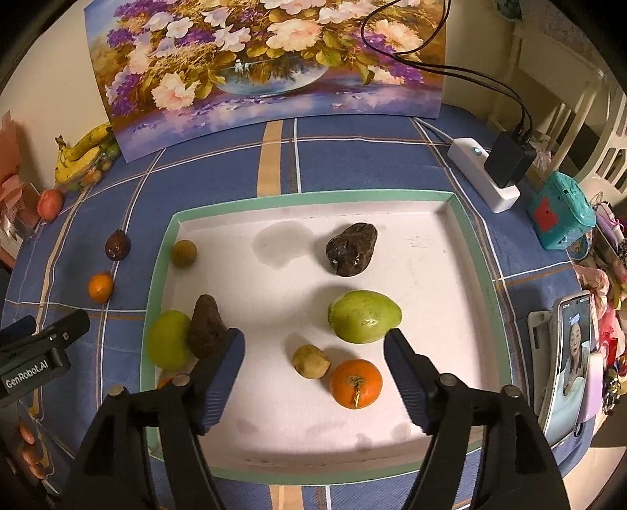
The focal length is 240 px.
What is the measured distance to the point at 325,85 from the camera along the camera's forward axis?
28.5cm

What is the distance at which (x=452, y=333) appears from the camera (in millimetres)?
174

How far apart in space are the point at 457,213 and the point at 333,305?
15.7 cm

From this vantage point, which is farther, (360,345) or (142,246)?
(142,246)

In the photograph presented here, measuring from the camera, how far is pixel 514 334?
167 mm

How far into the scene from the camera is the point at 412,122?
0.32 metres

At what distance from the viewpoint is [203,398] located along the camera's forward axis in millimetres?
65

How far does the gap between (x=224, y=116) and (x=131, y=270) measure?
269mm

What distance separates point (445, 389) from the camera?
0.07 metres

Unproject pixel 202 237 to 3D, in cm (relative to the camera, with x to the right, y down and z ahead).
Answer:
(-11.4, -3.2, 23.0)

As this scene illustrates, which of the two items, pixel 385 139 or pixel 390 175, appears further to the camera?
pixel 385 139

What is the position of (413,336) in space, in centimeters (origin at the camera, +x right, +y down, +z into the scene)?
(8.1, 5.4, 17.7)

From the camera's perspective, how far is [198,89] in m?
0.26

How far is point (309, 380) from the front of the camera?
0.549ft

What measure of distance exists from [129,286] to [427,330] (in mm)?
304

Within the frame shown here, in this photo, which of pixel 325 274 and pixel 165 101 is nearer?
pixel 325 274

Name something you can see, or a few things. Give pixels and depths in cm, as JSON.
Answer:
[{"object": "white tray", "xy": [462, 243], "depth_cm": 20.1}, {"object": "small tan fruit", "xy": [310, 361], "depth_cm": 15.3}]

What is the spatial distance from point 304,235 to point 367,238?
0.06 meters
